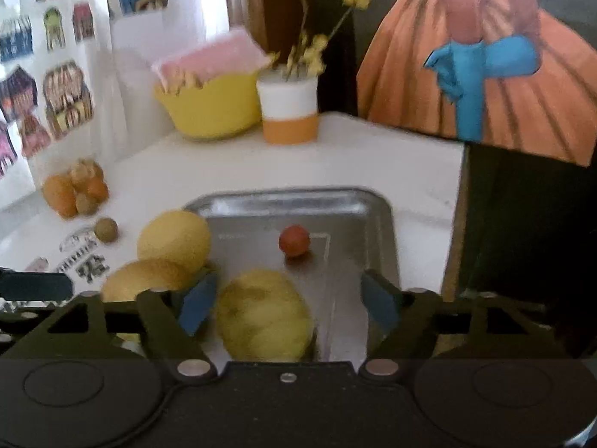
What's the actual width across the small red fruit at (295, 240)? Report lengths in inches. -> Looks like 1.0 in.
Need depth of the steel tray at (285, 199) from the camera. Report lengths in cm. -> About 31.0 cm from the camera.
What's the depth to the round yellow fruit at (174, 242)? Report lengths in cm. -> 22.1 cm or so.
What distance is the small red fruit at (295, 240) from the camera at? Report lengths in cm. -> Maybe 24.6 cm.
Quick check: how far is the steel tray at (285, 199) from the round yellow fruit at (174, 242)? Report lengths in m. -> About 0.123 m apart.
